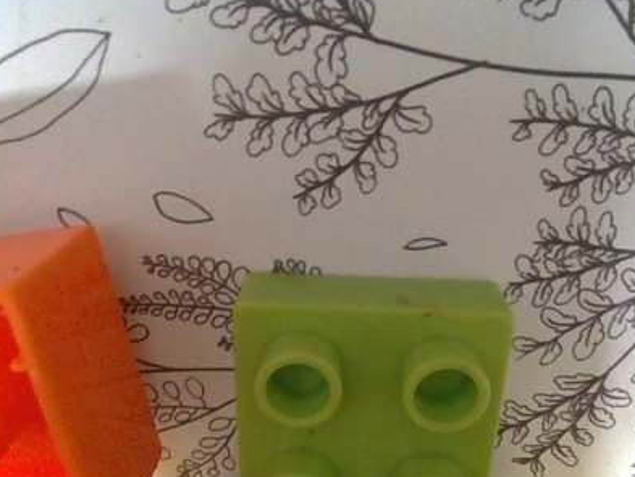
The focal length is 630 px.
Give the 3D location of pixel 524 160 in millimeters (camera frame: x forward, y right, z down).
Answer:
(72, 24, -9)

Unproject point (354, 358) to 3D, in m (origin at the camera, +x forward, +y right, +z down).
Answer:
(0.071, 0.004, 0.014)

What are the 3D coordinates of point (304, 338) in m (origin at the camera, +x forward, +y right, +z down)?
(0.069, -0.001, 0.011)

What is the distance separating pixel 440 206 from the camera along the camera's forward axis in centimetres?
7.4

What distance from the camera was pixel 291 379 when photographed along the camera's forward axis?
72 mm

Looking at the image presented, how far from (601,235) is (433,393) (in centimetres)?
2.8

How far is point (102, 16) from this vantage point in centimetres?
7.0

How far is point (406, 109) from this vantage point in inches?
2.81

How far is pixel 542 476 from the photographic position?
0.09 m

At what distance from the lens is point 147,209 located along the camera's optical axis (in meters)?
0.08

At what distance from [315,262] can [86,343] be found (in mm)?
28

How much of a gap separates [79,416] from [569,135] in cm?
6.2

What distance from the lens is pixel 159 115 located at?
7.3cm

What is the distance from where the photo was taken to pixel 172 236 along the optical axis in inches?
3.05

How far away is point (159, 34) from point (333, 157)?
0.02 meters

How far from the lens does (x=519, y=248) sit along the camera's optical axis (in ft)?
0.25

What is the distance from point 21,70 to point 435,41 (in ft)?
0.15

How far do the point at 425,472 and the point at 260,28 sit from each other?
0.05 meters
